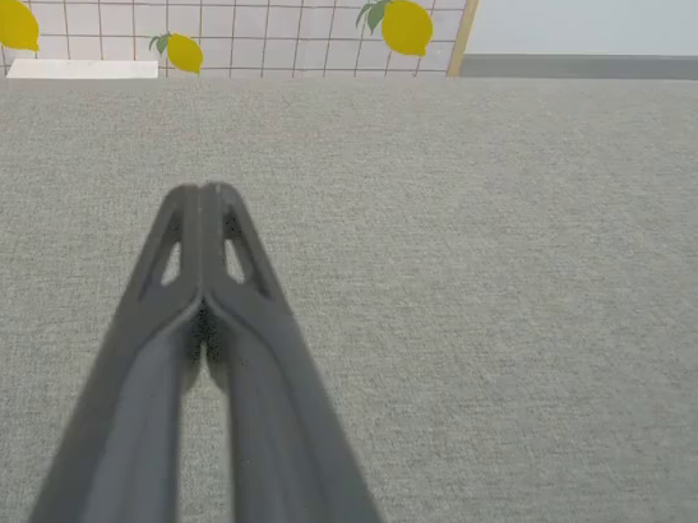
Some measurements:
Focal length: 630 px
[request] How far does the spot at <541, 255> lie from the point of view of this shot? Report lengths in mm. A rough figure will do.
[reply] 306 mm.
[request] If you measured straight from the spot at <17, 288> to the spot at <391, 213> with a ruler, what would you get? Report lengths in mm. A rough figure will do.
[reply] 168 mm.
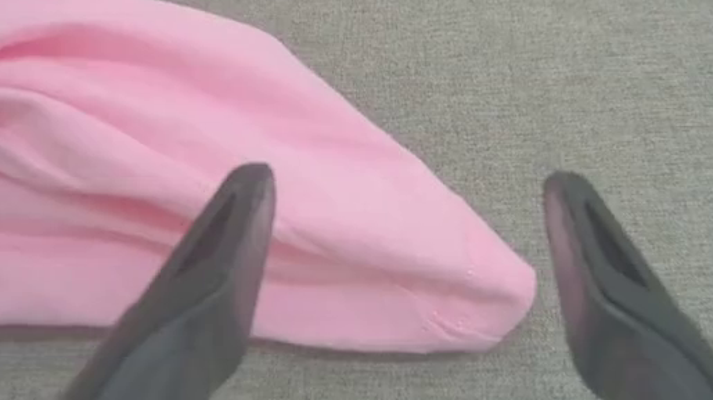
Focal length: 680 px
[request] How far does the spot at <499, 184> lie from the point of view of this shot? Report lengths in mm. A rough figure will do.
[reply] 211 mm.
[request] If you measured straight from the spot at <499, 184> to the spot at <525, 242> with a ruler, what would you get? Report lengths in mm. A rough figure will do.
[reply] 22 mm.
